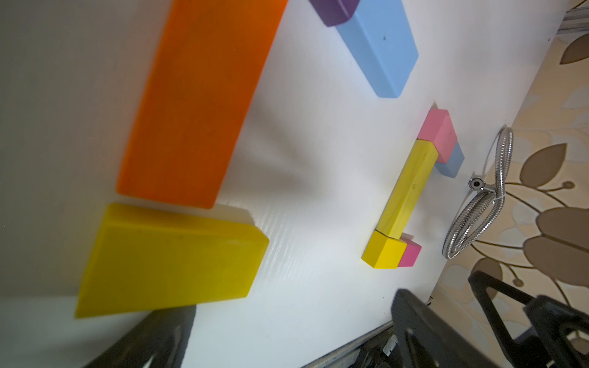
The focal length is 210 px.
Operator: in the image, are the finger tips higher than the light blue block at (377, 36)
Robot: No.
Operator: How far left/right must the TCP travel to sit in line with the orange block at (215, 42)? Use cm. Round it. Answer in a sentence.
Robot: Measured left/right from the fingertips, the orange block at (215, 42) sits 2 centimetres left.
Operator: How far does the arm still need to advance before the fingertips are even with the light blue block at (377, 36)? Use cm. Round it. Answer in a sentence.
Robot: Counting only the direction the gripper points, the light blue block at (377, 36) is ahead of the jaw tips by 5 centimetres.
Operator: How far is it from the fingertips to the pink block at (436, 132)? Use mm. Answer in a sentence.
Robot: The pink block at (436, 132) sits 181 millimetres from the gripper's fingertips.
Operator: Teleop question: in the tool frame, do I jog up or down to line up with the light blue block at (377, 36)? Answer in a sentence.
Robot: To aim directly at the light blue block at (377, 36), the end effector must shift, in its own frame, up.
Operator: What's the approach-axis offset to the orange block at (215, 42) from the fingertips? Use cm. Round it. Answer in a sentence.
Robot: Along the tool axis, the orange block at (215, 42) sits beyond the tool tip by 1 centimetre.
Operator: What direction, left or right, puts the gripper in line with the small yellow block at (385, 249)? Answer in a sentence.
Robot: The small yellow block at (385, 249) is positioned to the gripper's right.
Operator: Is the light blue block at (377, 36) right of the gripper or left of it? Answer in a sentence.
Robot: With the gripper as reference, the light blue block at (377, 36) sits to the right.
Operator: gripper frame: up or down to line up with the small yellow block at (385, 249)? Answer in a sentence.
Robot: In gripper coordinates, pointing straight at the small yellow block at (385, 249) requires the gripper to move down.
